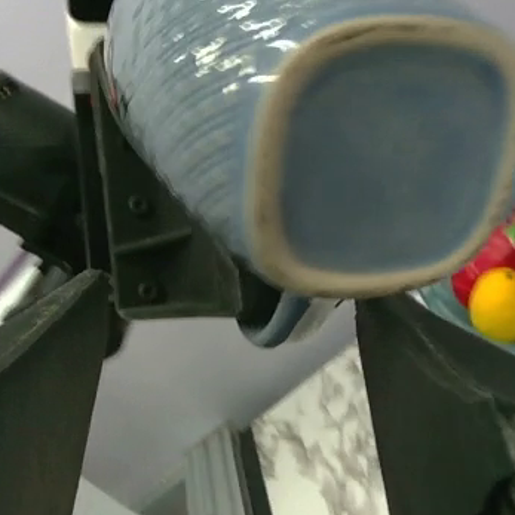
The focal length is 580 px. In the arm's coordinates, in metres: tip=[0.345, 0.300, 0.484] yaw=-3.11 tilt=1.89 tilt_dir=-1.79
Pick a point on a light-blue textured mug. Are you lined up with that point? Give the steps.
Light-blue textured mug: at (325, 106)
Going straight down, the gripper lands at: (231, 282)
Offset right in the image ≈ 0.049 m
Offset up in the image ≈ -0.051 m (measured parallel to the ground, though from here the point appears above the landing spot)
Image right, in the arm's axes = (cos(yaw), sin(yaw)) = (cos(-3.11), sin(-3.11)) = (-1.000, -0.032)
Image up, in the arm's axes = (-sin(yaw), cos(yaw)) = (0.032, -1.000)
Move = offset right * image right + offset up * image up = 0.049 * (-1.000, -0.032) + (-0.051) * (0.032, -1.000) = (-0.051, 0.049) m
Goal = tip + move = (0.345, 0.300) + (-0.051, 0.049) = (0.294, 0.349) m
Length of the move = sqrt((-0.051)^2 + 0.049^2) = 0.071 m
Lined up (within 0.02 m)? 0.071 >= 0.02, so no
